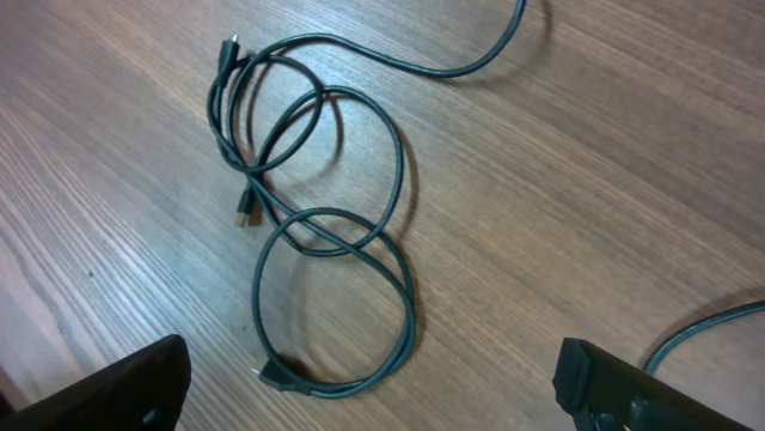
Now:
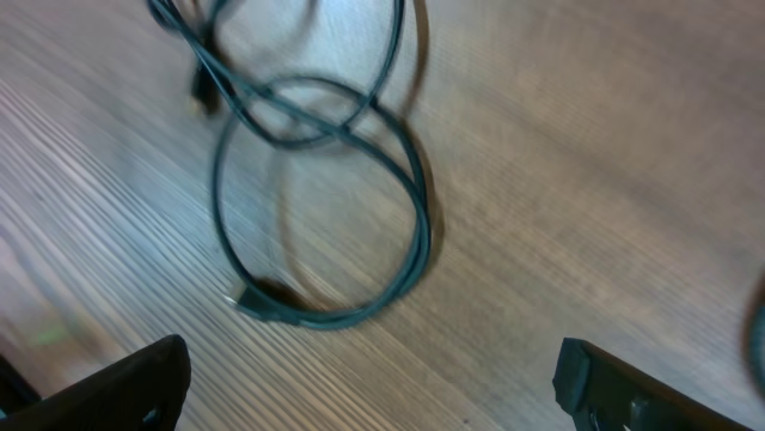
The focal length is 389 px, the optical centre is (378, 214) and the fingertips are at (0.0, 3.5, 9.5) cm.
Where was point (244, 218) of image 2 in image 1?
[271, 306]
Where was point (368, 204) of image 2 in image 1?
[370, 301]
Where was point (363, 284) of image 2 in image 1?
[363, 362]
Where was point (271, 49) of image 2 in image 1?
[305, 181]
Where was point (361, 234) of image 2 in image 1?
[363, 323]
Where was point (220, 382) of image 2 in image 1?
out of view
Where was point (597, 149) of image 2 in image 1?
[530, 272]
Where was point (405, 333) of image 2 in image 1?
[394, 403]
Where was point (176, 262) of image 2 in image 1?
[207, 337]
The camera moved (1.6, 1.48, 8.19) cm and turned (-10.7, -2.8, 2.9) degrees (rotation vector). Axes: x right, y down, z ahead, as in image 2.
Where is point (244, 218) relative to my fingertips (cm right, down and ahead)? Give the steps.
In image 1: (271, 306)
Lens distortion: small
Corrected for the turn = (271, 306) rotated by (10.7, 2.8, -2.9) degrees = (297, 236)
Shift in x = 297 - 244 = 53 px
Pixels from centre = 297 - 378 = -81 px
Depth = (focal length * move right - pixels from centre * move ahead) / shift = (389 * 1.6 - (-81) * 8.19) / 53 = (622.4 - (-663.39)) / 53 = 1285.79 / 53 = 24.3 cm
Right of the camera = (x - centre x) * depth / focal length = (244 - 378) * 24.3 / 389 = -8.4 cm
Down from the camera = (y - centre y) * depth / focal length = (218 - 214) * 24.3 / 389 = 0.2 cm
From the fingertips = (right, down, depth) - fingertips = (-8.4, 0.2, 24.3) - (0.0, 3.5, 9.5) = (-8.4, -3.3, 14.8) cm
Between the fingers? no
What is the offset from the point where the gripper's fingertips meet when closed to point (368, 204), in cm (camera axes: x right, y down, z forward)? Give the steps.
In image 1: (370, 301)
Lens distortion: small
Corrected for the turn = (370, 301) rotated by (10.7, 2.8, -2.9) degrees = (392, 227)
Shift in x = 392 - 368 = 24 px
Pixels from centre = 392 - 378 = 14 px
Depth = (focal length * move right - pixels from centre * move ahead) / shift = (389 * 1.6 - 14 * 8.19) / 24 = (622.4 - 114.66) / 24 = 507.74 / 24 = 21.2 cm
Right of the camera = (x - centre x) * depth / focal length = (368 - 378) * 21.2 / 389 = -0.5 cm
Down from the camera = (y - centre y) * depth / focal length = (204 - 214) * 21.2 / 389 = -0.5 cm
From the fingertips = (right, down, depth) - fingertips = (-0.5, -0.5, 21.2) - (0.0, 3.5, 9.5) = (-0.5, -4.0, 11.7) cm
Between the fingers? no
